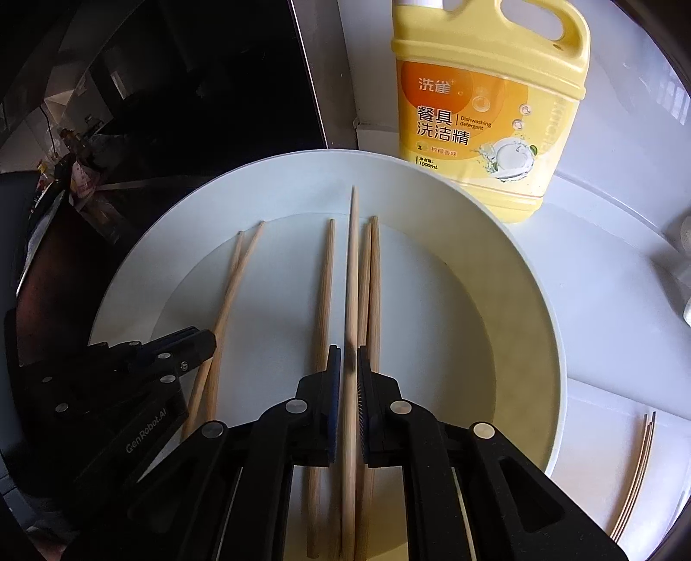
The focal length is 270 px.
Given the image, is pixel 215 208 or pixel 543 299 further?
pixel 215 208

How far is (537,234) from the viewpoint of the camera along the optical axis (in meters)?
0.206

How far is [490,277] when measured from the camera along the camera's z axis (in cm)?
13.7

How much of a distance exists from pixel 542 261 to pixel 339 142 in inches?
8.95

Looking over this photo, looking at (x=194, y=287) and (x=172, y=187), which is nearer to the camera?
(x=194, y=287)

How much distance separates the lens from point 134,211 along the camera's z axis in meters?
0.340

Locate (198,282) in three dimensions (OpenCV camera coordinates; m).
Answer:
(-0.126, -0.010, 0.199)

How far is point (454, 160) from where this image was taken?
170 millimetres

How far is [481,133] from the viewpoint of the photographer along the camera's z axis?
141mm

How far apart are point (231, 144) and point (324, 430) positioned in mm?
297

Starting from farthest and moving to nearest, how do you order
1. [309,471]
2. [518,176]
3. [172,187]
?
[172,187] → [518,176] → [309,471]

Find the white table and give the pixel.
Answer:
(613, 302)

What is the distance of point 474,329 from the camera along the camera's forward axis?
0.153 meters

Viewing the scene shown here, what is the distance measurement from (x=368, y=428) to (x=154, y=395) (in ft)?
0.262

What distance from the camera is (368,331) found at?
160 mm

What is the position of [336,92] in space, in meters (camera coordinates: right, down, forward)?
(-0.010, -0.191, 0.197)

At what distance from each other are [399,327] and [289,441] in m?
0.110

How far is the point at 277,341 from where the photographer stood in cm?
16.7

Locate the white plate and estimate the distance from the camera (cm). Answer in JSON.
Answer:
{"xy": [143, 268], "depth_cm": 16.7}
